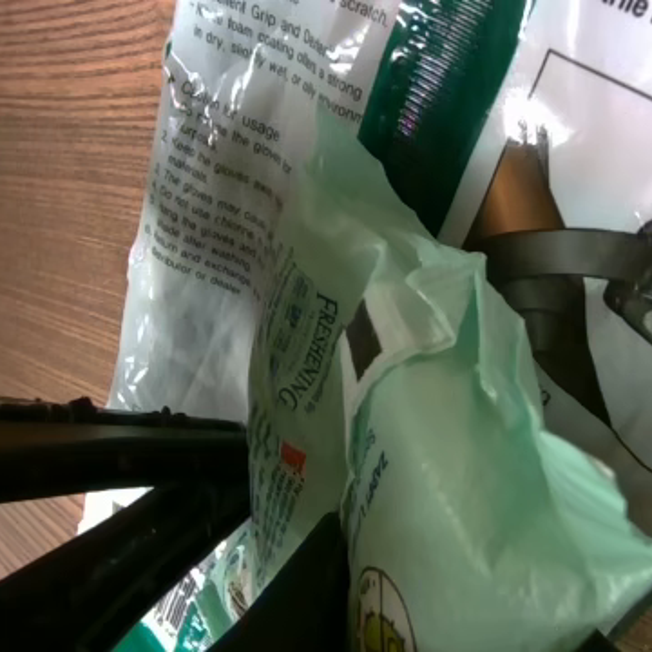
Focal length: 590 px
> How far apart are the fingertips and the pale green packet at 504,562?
3.8 cm.
